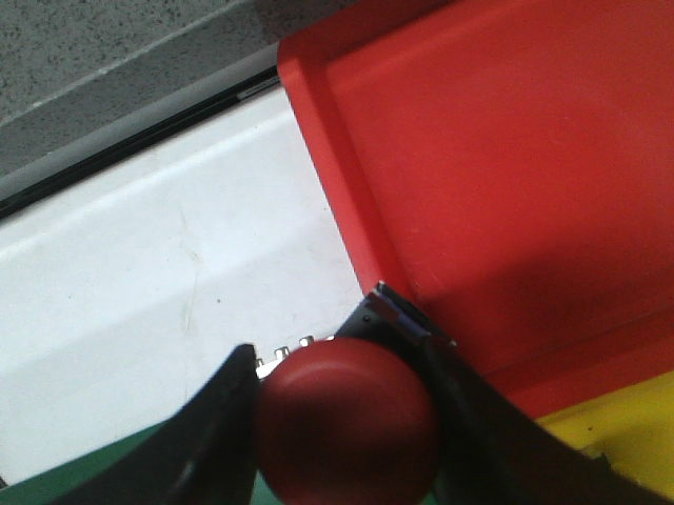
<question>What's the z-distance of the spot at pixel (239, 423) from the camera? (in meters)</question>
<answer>Its depth is about 0.094m.</answer>
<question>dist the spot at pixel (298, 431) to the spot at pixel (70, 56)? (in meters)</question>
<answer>About 0.253m, straight-line.</answer>
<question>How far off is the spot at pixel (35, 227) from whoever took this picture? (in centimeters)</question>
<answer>I'd estimate 37.0cm.</answer>
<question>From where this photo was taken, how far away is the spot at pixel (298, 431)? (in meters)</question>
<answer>Depth: 0.092m.</answer>
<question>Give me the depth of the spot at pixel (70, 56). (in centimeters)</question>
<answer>26.8cm, roughly.</answer>
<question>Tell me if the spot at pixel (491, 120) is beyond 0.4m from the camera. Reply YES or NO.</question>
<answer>NO.</answer>
